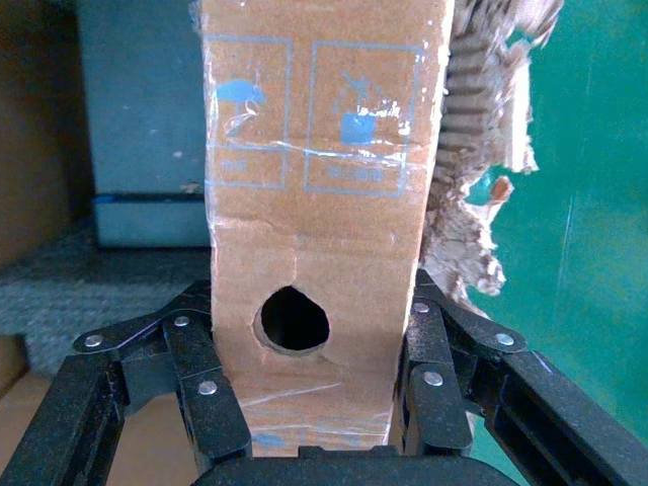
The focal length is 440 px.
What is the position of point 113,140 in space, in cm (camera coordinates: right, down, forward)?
(-17.5, -8.6, 35.8)

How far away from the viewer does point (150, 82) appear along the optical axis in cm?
34.9

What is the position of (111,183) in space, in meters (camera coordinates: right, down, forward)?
(-0.181, -0.051, 0.366)

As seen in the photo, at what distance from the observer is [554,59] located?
0.382m

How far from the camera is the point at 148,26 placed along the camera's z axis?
0.336 m

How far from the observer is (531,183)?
0.419 metres

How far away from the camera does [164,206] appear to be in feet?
1.172

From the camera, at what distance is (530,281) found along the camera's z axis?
456mm

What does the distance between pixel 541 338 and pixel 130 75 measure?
473 mm

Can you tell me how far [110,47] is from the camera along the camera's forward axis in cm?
33.8

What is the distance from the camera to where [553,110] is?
39.8 centimetres

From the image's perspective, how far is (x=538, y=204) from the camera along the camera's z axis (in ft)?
1.402

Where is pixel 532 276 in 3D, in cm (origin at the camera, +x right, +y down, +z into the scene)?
(20.7, 3.4, 45.4)
